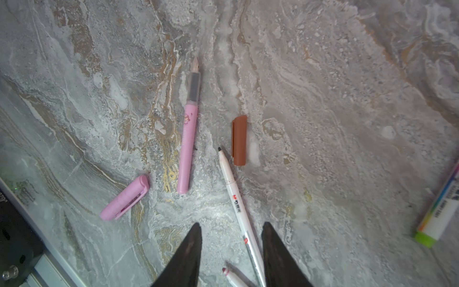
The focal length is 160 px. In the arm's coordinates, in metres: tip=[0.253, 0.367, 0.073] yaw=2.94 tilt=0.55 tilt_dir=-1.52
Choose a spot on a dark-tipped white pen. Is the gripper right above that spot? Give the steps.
Dark-tipped white pen: pixel (236, 199)
Going straight down, the gripper lands at: (238, 205)
Error right in the image ≈ -0.002 m
Error up in the image ≈ 0.006 m
Image right, in the arm's axes = (cos(yaw), sin(yaw)) = (cos(2.94), sin(2.94)) = (-0.980, 0.200)
Image up, in the arm's axes = (-sin(yaw), cos(yaw)) = (-0.200, -0.980)
Move = error right × image right + error up × image up = -0.002 × (-0.980, 0.200) + 0.006 × (-0.200, -0.980) = (0.001, -0.006) m
Target = tip + move = (0.253, 0.367) + (0.001, -0.006) = (0.254, 0.361) m
Length of the move = √(0.001² + (-0.006)²) = 0.006 m
Lined up (within 0.02 m)? 0.006 < 0.02, so yes
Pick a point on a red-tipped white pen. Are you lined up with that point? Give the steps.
Red-tipped white pen: pixel (232, 275)
Going straight down, the gripper lands at: (238, 205)
Error right in the image ≈ -0.007 m
Error up in the image ≈ -0.063 m
Image right, in the arm's axes = (cos(yaw), sin(yaw)) = (cos(2.94), sin(2.94)) = (-0.980, 0.200)
Image up, in the arm's axes = (-sin(yaw), cos(yaw)) = (-0.200, -0.980)
Move = error right × image right + error up × image up = -0.007 × (-0.980, 0.200) + (-0.063) × (-0.200, -0.980) = (0.019, 0.060) m
Target = tip + move = (0.253, 0.367) + (0.019, 0.060) = (0.272, 0.427) m
Length of the move = √(0.019² + 0.060²) = 0.063 m
Lined up (within 0.02 m)? 0.063 ≥ 0.02, so no
